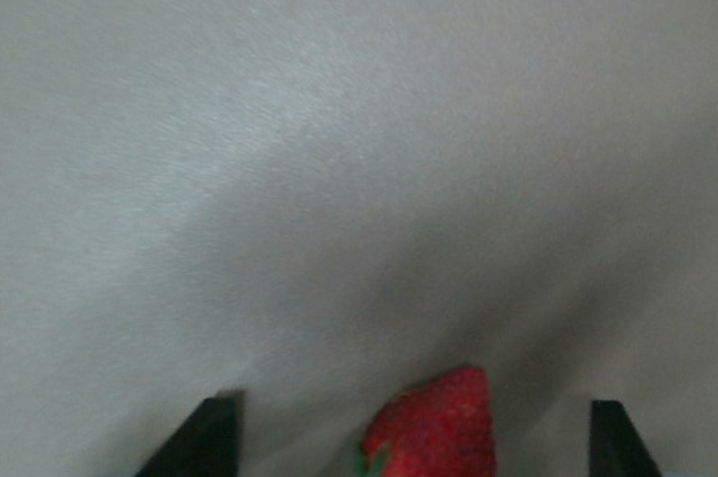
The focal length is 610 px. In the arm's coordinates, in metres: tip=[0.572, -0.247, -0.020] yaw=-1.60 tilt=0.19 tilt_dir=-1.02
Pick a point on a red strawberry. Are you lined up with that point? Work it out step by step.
Red strawberry: pixel (424, 455)
Going straight down, the gripper lands at: (414, 414)
Error right in the image ≈ -0.001 m
Error up in the image ≈ 0.002 m
Image right, in the arm's axes = (cos(yaw), sin(yaw)) = (cos(-1.60), sin(-1.60)) = (-0.029, -1.000)
Image up, in the arm's axes = (-sin(yaw), cos(yaw)) = (1.000, -0.029)
Move = error right × image right + error up × image up = -0.001 × (-0.029, -1.000) + 0.002 × (1.000, -0.029) = (0.002, 0.001) m
Target = tip + move = (0.572, -0.247) + (0.002, 0.001) = (0.574, -0.246) m
Distance to move = √(0.002² + 0.001²) = 0.002 m
Lined up (within 0.02 m)? 0.002 < 0.02, so yes
